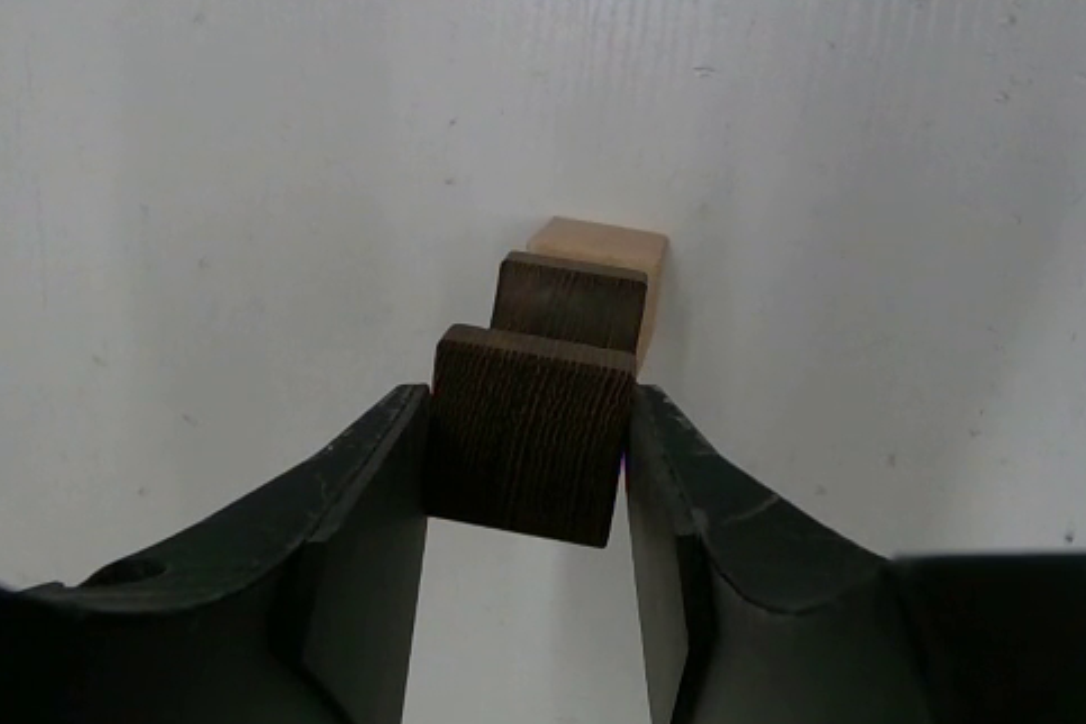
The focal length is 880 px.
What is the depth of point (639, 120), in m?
0.21
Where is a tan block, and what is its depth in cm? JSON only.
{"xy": [576, 239], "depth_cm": 20.7}
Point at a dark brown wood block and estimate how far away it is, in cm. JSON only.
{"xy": [531, 408], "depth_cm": 13.3}
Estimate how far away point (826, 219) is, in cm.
21.3
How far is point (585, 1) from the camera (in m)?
0.21
